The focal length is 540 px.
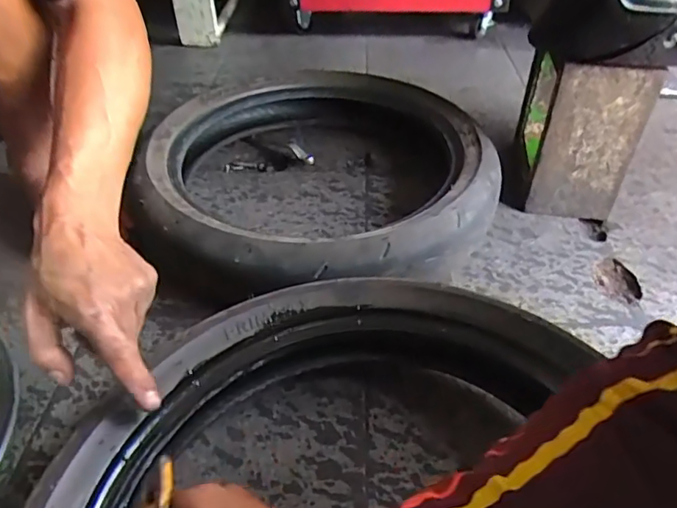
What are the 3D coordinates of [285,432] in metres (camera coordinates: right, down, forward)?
(-0.048, 0.159, 0.485)

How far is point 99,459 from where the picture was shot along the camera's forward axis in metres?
0.373

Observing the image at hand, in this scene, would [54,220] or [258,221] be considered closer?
[54,220]

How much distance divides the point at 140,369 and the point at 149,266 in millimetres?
94

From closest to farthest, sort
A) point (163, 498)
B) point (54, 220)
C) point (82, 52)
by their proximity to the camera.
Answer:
point (163, 498), point (54, 220), point (82, 52)

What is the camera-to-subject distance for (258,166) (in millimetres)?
833

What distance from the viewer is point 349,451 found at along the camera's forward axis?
0.471 m

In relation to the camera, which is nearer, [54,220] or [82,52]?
[54,220]

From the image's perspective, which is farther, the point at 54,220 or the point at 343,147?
the point at 343,147

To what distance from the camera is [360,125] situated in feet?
2.768

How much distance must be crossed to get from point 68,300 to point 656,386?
0.365 meters

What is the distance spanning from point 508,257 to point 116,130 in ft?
1.477

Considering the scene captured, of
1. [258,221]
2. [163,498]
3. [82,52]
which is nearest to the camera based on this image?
[163,498]

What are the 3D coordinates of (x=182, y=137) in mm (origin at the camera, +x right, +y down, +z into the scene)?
(-217, -163, 759)

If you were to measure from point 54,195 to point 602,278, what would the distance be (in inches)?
22.55

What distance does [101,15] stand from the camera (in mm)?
488

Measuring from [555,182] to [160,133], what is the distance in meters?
0.508

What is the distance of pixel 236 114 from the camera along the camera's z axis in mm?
838

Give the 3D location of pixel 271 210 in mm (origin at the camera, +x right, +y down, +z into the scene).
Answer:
(-90, -58, 737)

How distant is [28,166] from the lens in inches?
26.86

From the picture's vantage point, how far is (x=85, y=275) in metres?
0.395

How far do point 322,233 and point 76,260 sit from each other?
34.3cm

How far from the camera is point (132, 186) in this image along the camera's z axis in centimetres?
63.4
